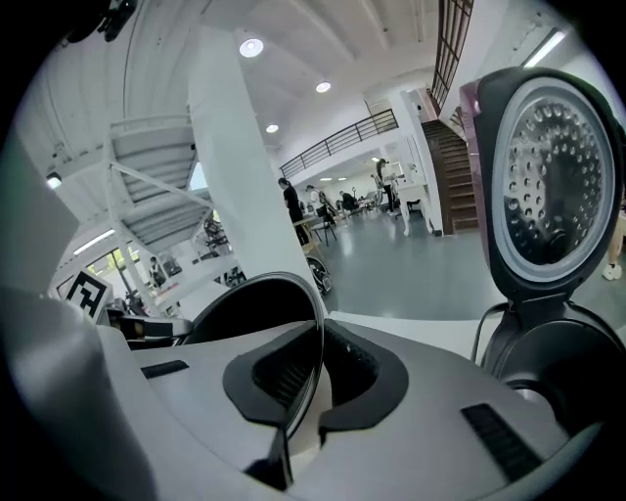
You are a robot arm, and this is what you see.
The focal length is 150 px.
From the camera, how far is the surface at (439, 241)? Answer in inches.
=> I'd say 67.8in.
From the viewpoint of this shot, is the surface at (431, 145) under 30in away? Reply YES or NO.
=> NO
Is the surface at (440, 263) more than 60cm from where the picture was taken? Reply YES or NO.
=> YES
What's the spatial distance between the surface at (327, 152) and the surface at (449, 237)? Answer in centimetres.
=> It comes to 543.4cm.
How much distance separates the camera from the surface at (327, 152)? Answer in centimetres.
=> The depth is 530.7cm.
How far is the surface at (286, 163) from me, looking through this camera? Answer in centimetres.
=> Looks like 609.4cm.
